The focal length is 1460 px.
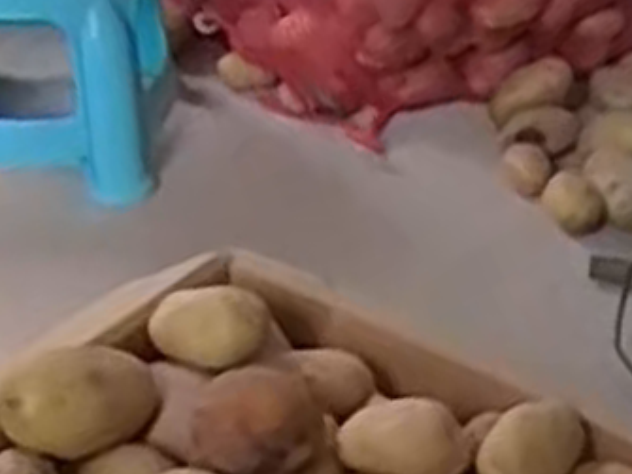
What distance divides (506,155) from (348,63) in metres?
0.202

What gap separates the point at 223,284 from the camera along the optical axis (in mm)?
891

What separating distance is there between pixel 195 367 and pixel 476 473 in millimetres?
176

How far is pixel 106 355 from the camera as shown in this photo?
836 millimetres

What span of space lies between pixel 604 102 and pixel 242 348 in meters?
0.799

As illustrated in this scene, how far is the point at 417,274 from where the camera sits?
146.7 centimetres

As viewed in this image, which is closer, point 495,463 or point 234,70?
point 495,463

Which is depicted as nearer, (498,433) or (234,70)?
(498,433)

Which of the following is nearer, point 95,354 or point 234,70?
point 95,354

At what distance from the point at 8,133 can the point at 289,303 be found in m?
0.563

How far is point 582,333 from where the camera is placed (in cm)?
145.3

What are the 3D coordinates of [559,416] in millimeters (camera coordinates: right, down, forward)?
(138, 102, 824)

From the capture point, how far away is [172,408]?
2.839ft

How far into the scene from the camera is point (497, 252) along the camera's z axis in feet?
4.777

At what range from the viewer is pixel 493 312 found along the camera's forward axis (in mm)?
1476

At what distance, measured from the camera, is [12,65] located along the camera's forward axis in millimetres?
1568

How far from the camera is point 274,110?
1.569 meters

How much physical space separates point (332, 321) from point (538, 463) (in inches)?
7.38

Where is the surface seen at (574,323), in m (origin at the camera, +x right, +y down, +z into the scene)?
(0.260, 0.088, 1.455)

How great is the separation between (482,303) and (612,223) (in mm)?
154

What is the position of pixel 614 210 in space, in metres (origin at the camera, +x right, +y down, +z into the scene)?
(0.296, -0.026, 1.431)
